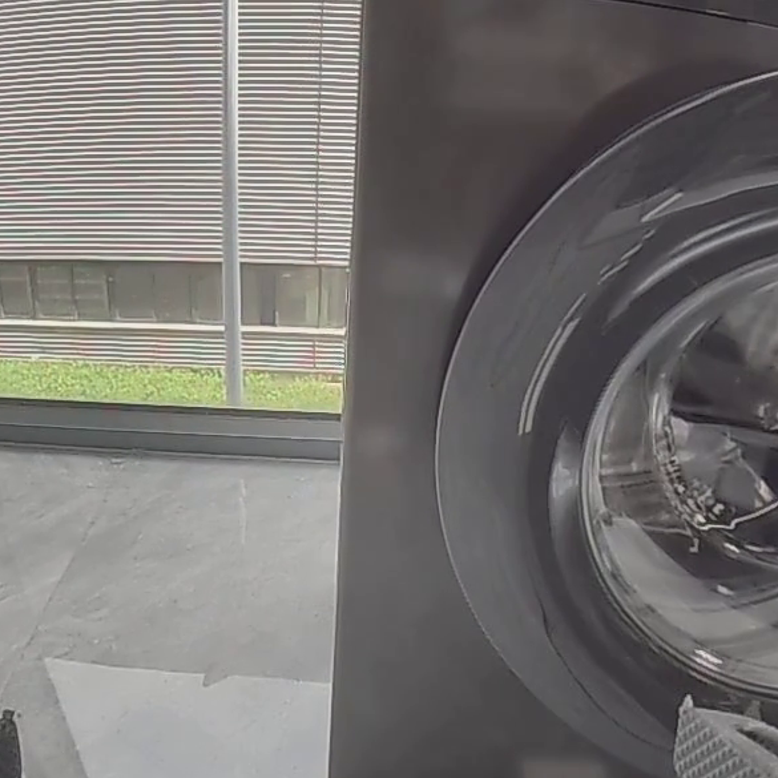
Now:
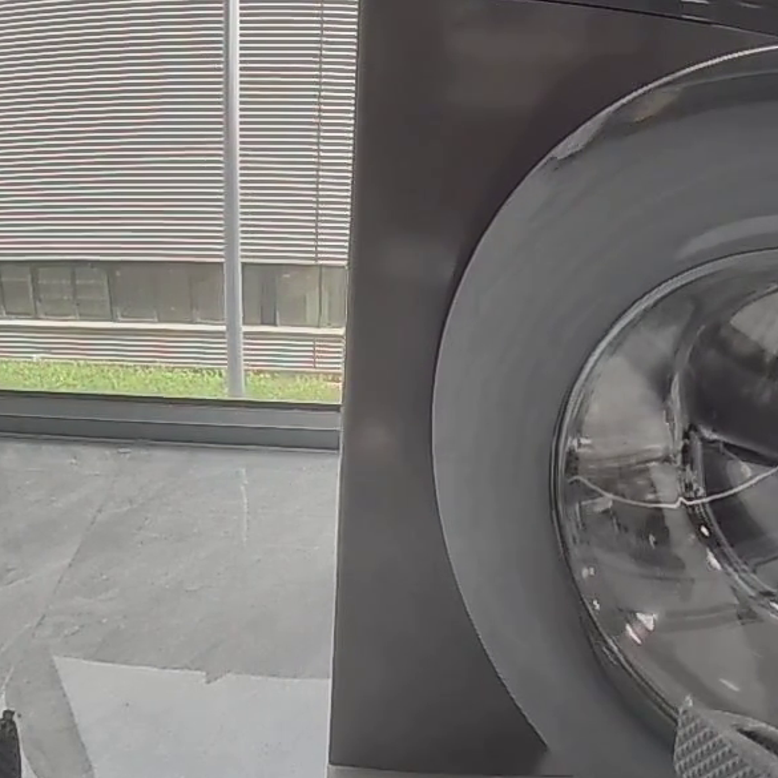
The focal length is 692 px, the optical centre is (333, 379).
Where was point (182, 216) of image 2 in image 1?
[179, 216]
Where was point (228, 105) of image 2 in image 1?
[226, 104]
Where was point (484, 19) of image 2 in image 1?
[500, 12]
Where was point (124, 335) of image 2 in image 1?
[119, 342]
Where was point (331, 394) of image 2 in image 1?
[332, 397]
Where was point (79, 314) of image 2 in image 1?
[73, 320]
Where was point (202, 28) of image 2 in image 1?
[199, 27]
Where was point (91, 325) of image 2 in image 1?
[85, 331]
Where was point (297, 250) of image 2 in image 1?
[296, 250]
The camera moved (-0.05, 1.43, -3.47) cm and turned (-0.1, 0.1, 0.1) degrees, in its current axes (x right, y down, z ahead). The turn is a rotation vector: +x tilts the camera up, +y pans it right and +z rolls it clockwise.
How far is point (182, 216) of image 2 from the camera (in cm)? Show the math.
In image 1: (179, 216)
Lens distortion: small
Without the rotation = (179, 216) rotated by (0.1, -0.1, -0.1) degrees = (177, 215)
Shift in x = 177 - 182 = -5 px, too small to triangulate
Depth by eye: about 121.4 cm
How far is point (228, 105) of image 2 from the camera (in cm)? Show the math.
In image 1: (226, 104)
Lens distortion: too large to triangulate
Depth by eye: about 112.4 cm
